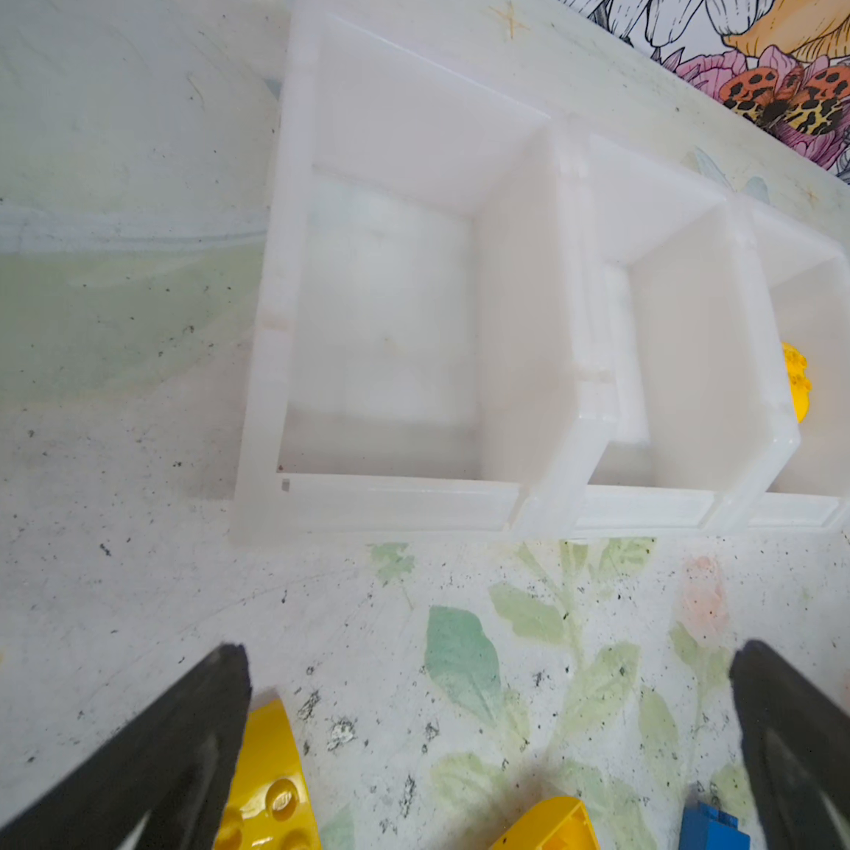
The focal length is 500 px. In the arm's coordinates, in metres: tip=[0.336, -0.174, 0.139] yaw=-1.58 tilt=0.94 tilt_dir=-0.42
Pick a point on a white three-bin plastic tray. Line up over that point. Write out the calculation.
White three-bin plastic tray: at (528, 311)
Where the gripper would land: (335, 637)
Gap right in the picture ~ 0.060 m
Gap up in the picture ~ 0.128 m
Picture right, in the arm's axes = (cos(yaw), sin(yaw)) = (cos(-1.58), sin(-1.58)) = (-0.009, -1.000)
Picture up, in the arm's axes = (-sin(yaw), cos(yaw)) = (1.000, -0.009)
Move = gap right * picture right + gap up * picture up = 0.060 * (-0.009, -1.000) + 0.128 * (1.000, -0.009) = (0.127, -0.061) m
New position = tip + move = (0.336, -0.174) + (0.127, -0.061) = (0.463, -0.235) m
Length of the move = sqrt(0.127**2 + (-0.061)**2) = 0.141 m
Lined up before the move (within 0.02 m)? 0.141 >= 0.02, so no
